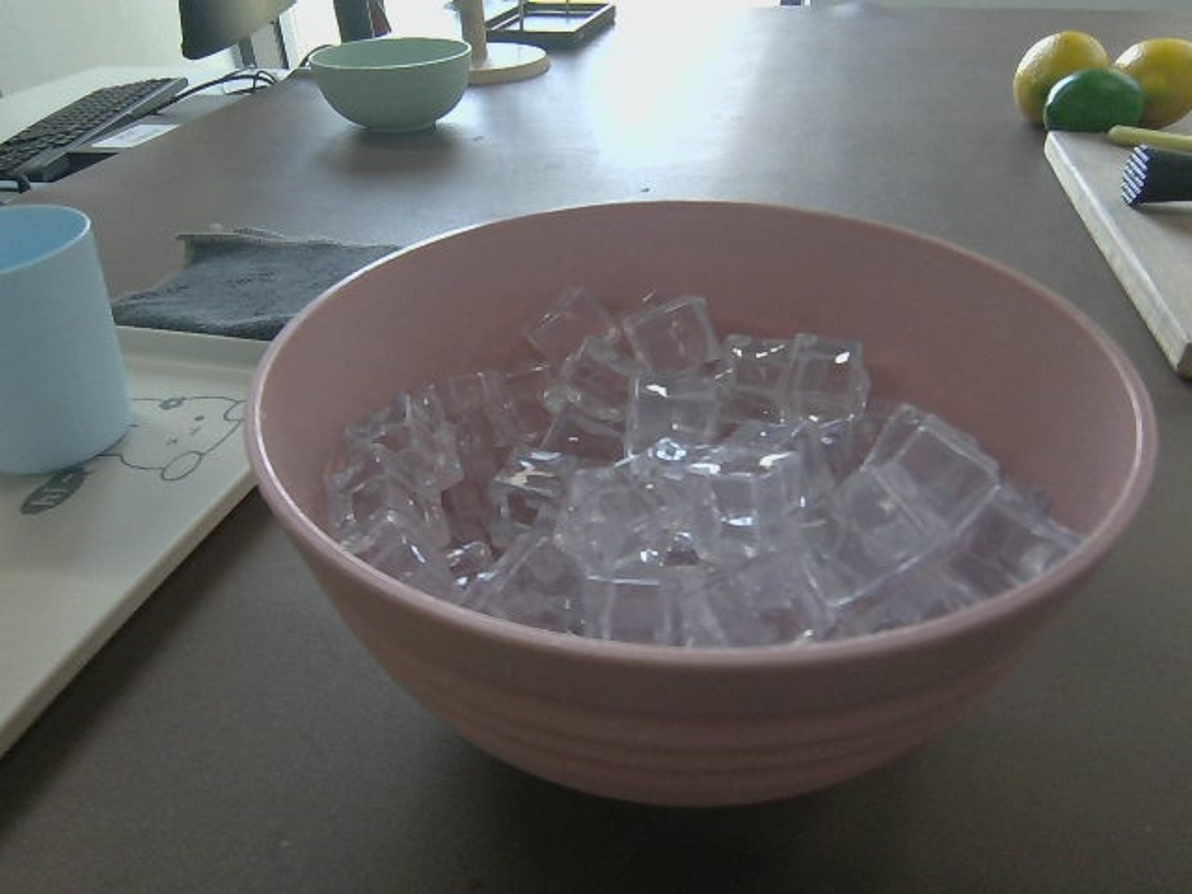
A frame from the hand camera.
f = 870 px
Q1. For my lab report, what is the width of the pink bowl near (656,725)?
A1. 15.8 centimetres

